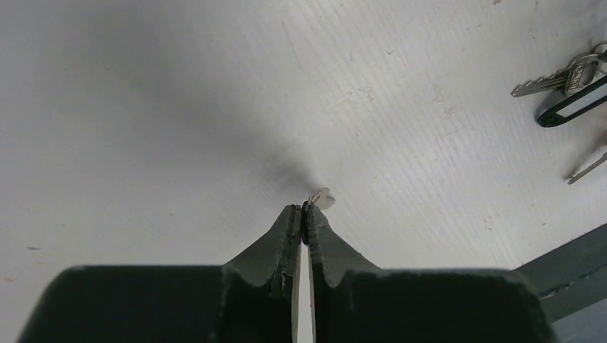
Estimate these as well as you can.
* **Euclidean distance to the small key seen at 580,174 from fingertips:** 22cm
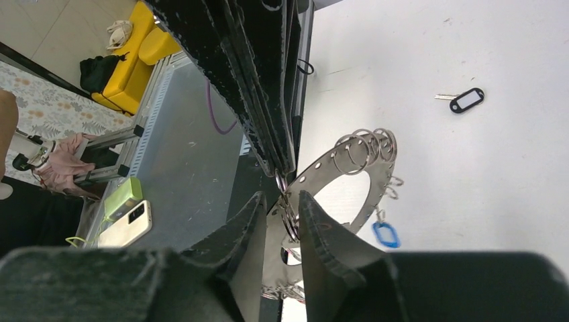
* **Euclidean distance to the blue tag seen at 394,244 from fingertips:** 28cm
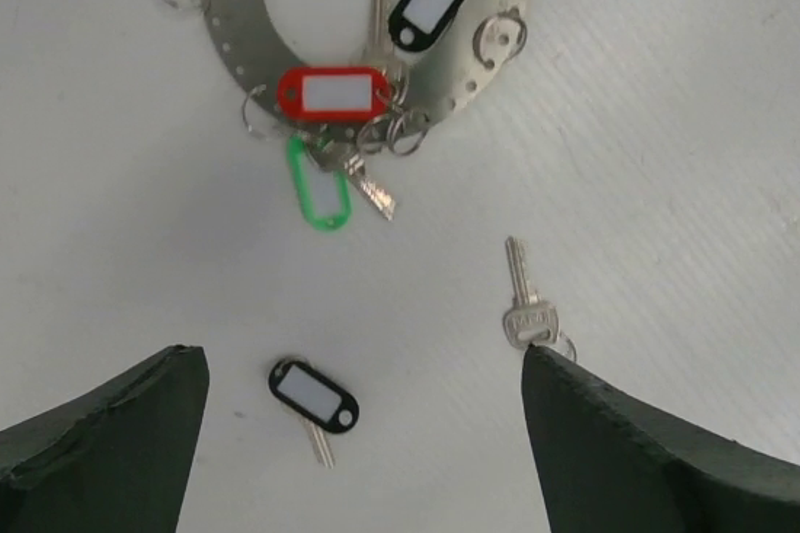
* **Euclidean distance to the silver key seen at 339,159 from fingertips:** 15cm
